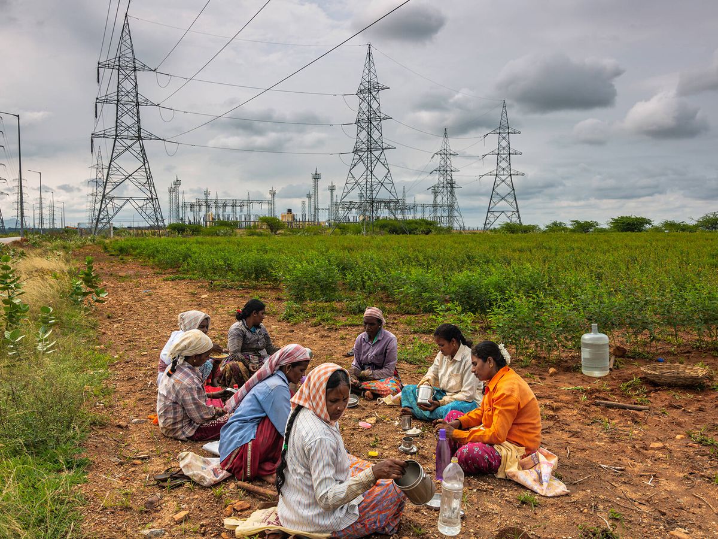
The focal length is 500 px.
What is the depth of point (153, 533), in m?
3.350
